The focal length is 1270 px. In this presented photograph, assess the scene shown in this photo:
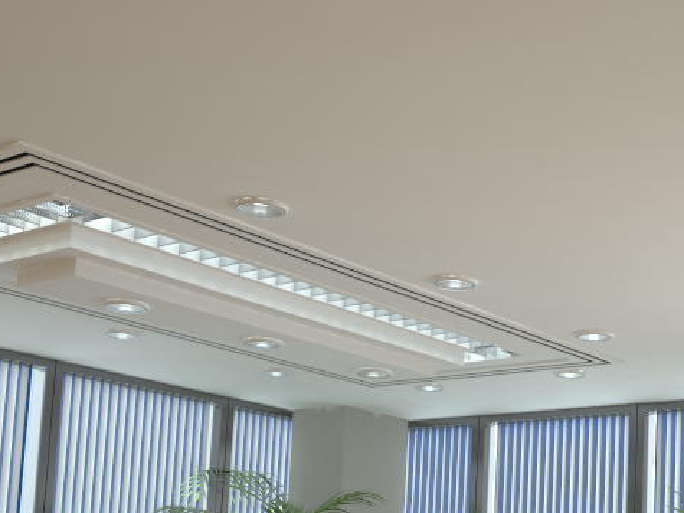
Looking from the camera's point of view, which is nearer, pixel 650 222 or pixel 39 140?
pixel 39 140

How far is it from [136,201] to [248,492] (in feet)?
15.3

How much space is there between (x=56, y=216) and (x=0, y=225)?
0.38 meters

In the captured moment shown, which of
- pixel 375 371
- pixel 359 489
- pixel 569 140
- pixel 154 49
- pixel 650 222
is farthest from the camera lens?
pixel 359 489

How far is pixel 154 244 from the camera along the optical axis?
627 cm

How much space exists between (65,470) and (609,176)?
5697 mm

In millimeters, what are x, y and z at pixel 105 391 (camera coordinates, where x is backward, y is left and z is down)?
(-9644, 1744, 1009)

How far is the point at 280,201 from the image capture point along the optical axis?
5.44 m

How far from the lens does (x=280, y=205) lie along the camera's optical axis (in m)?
5.46

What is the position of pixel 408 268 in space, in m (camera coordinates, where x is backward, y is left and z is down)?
(-6.30, -0.33, 0.06)

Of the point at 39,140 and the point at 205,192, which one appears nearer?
the point at 39,140

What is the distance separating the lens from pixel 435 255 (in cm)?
605

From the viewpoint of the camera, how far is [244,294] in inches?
265

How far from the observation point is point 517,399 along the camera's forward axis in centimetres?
967

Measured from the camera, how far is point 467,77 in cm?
412

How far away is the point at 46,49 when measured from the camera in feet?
13.8

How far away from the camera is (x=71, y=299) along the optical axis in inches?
260

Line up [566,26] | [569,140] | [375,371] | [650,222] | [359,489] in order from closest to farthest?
[566,26]
[569,140]
[650,222]
[375,371]
[359,489]

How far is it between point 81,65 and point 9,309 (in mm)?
3759

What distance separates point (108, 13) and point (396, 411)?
276 inches

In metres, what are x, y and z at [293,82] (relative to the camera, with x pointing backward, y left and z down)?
(-4.27, 0.15, -0.55)

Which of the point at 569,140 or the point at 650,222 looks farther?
the point at 650,222

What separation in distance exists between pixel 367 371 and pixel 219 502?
2845mm
